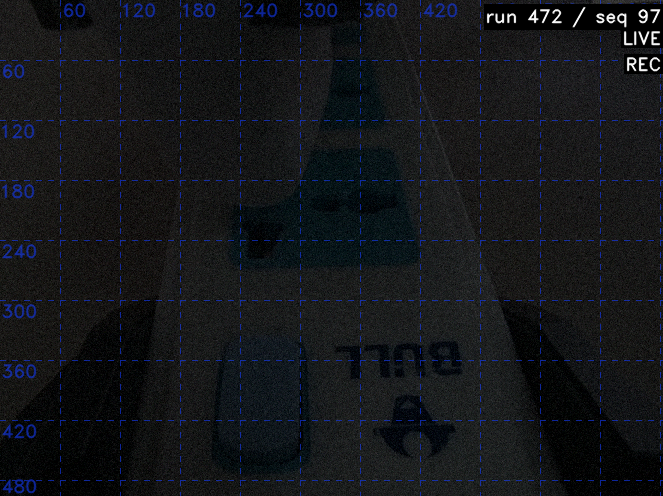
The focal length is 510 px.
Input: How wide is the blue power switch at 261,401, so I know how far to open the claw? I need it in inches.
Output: 0.4 in.
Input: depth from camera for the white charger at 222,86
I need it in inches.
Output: 2.6 in.
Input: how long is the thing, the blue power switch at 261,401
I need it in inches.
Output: 0.7 in.
